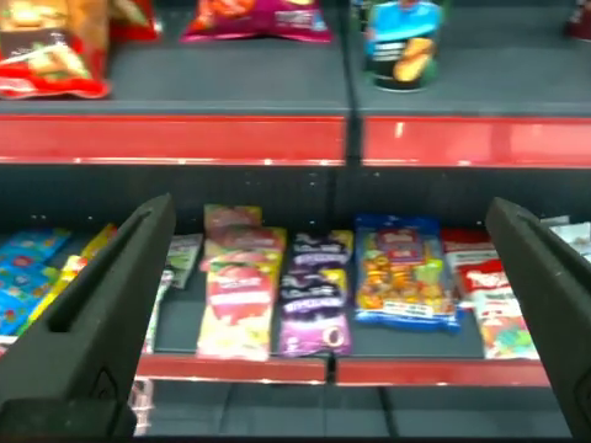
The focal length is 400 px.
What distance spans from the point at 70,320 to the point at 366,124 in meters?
0.281

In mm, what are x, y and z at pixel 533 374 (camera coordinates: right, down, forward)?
(369, 238, 606)

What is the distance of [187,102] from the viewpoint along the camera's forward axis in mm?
327

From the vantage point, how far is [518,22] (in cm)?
48.1

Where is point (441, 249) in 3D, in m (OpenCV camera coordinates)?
(0.264, 0.051, 0.718)

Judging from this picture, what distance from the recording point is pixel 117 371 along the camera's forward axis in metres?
0.084

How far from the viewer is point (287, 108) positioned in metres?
0.317

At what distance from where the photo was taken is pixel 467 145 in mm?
322

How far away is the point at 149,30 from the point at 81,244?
1.622 feet

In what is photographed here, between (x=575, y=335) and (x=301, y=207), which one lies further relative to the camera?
(x=301, y=207)

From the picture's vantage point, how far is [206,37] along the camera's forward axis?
17.86 inches

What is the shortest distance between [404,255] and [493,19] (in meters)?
0.379

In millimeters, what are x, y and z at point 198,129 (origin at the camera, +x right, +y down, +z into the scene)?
(-78, -73, 323)

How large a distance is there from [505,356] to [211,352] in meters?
0.452

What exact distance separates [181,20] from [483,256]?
1.990 ft

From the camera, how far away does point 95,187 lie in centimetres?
77.2

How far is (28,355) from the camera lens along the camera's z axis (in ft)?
0.232

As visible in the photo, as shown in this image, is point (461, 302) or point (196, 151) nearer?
point (196, 151)

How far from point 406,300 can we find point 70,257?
0.608 m

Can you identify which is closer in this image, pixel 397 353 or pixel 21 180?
pixel 397 353

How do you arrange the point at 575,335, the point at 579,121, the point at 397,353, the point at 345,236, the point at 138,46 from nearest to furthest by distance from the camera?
the point at 575,335 → the point at 579,121 → the point at 138,46 → the point at 397,353 → the point at 345,236

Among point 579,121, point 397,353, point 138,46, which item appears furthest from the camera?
point 397,353

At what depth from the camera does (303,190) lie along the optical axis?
761 millimetres
